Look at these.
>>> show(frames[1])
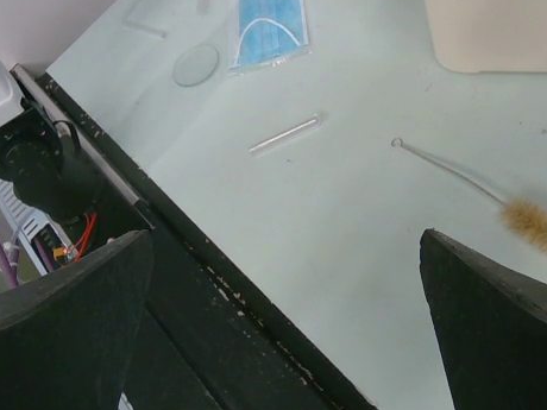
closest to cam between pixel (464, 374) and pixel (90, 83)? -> pixel (464, 374)
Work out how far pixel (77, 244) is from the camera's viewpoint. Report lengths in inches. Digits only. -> 19.0
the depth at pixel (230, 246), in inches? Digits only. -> 16.8
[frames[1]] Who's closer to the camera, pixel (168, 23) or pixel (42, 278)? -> pixel (42, 278)
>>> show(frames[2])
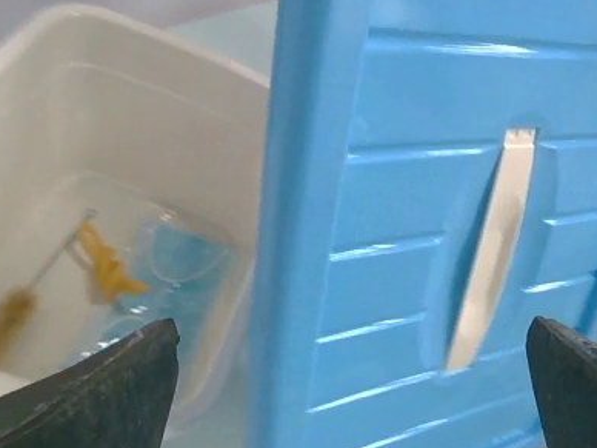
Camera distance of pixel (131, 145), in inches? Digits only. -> 24.0
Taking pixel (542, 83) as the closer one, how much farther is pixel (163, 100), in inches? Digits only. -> 11.8
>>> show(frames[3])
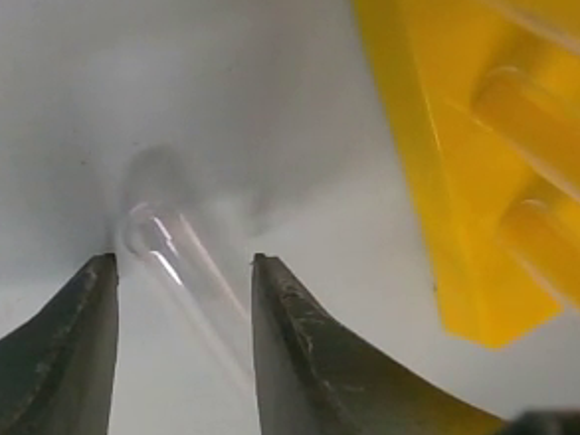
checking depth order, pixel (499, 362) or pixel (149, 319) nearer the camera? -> pixel (149, 319)
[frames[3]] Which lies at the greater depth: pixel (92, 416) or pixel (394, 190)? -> pixel (394, 190)
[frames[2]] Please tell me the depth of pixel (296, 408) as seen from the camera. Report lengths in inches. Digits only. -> 10.7
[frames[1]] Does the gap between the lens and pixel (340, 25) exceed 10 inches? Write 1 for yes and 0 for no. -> 1
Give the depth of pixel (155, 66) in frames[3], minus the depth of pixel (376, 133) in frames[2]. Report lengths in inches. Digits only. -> -4.4
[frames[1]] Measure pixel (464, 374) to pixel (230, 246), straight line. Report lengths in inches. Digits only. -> 12.8
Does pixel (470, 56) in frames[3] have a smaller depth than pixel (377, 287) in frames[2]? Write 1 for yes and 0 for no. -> 1
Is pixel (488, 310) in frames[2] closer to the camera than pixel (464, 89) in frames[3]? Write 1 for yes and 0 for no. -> 0
